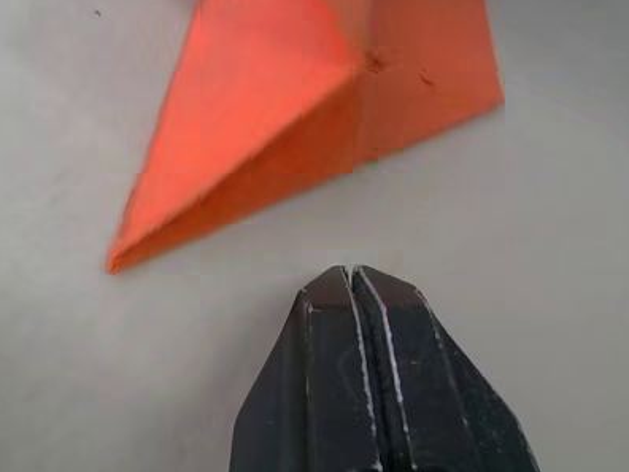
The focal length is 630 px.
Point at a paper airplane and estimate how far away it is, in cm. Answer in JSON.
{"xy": [278, 58], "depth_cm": 11.0}
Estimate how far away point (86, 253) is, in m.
0.10
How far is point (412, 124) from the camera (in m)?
0.12
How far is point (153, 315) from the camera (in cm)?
9.2
